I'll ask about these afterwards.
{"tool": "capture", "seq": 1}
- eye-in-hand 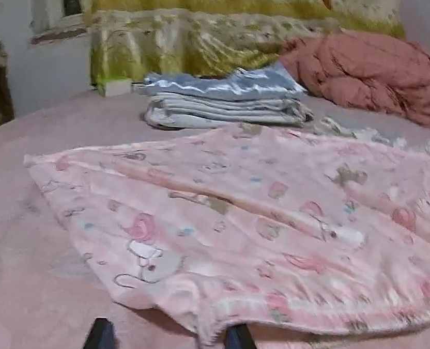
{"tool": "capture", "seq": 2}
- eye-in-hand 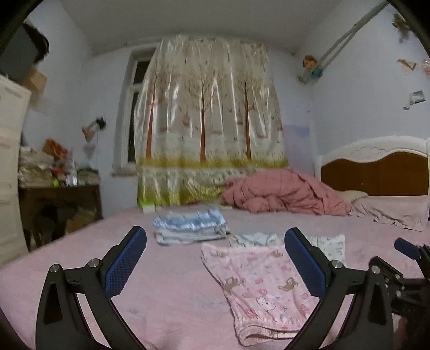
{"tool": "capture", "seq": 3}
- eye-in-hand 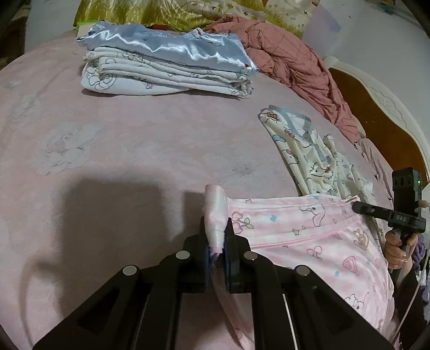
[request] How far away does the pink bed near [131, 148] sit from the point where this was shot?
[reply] 144 millimetres.
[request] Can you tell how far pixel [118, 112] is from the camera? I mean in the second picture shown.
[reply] Close to 1449 millimetres.
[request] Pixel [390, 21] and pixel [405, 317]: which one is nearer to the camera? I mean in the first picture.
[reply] Pixel [405, 317], I think.
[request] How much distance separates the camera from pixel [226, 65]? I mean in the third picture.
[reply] Estimated at 232 millimetres.
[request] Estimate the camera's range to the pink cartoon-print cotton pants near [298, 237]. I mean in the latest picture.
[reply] I'd estimate 148 millimetres.
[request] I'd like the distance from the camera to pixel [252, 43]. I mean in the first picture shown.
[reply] Depth: 1290 millimetres.
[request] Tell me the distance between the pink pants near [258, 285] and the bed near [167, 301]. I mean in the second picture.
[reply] ~202 millimetres
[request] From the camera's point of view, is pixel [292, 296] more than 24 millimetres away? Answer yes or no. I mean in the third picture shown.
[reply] yes
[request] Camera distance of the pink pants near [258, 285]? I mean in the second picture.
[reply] 301 millimetres from the camera.
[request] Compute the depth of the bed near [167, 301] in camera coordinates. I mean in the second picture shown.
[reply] I'd estimate 269 millimetres.
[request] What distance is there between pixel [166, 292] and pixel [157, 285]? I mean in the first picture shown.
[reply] approx 8 millimetres
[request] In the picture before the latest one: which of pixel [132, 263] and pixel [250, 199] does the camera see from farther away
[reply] Pixel [250, 199] sits farther back.
